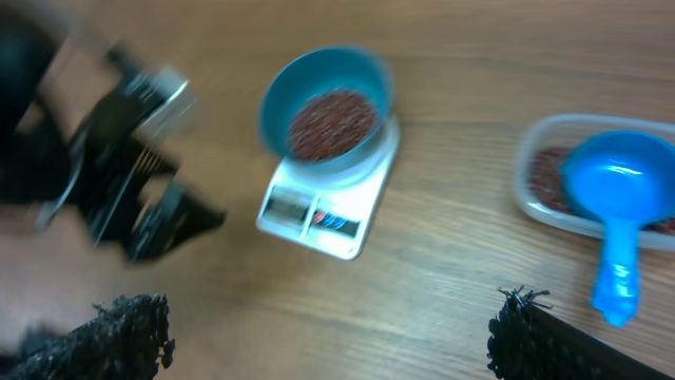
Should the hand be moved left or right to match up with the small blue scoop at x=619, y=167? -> Right.
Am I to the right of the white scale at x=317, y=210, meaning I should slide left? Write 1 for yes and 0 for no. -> 1
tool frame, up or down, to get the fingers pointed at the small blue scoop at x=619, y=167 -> Down.
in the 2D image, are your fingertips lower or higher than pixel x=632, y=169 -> Lower.
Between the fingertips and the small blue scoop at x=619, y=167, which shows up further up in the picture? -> The small blue scoop at x=619, y=167.
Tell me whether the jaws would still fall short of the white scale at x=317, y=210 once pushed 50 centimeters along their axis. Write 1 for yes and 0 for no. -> 0
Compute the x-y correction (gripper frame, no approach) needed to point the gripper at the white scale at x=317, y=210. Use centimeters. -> Left: 2.4 centimeters, then down: 14.3 centimeters.
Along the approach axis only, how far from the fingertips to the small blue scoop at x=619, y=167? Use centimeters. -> Approximately 23.5 centimeters.
